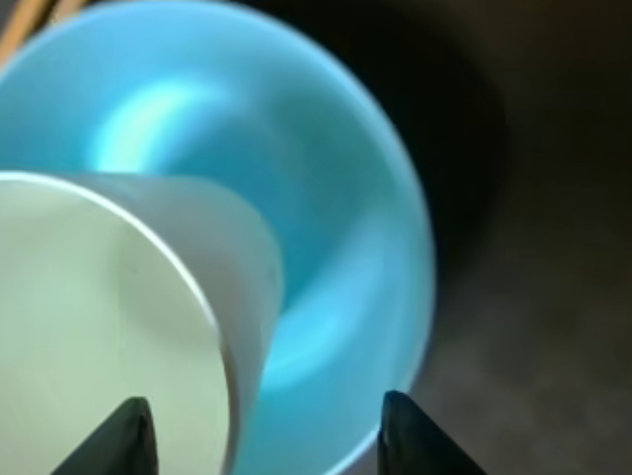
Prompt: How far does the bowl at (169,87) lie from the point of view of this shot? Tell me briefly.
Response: Depth: 0.169 metres.

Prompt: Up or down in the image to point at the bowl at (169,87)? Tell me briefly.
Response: In the picture, up.

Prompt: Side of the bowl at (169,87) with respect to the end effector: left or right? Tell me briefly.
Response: For the bowl at (169,87), it's left.

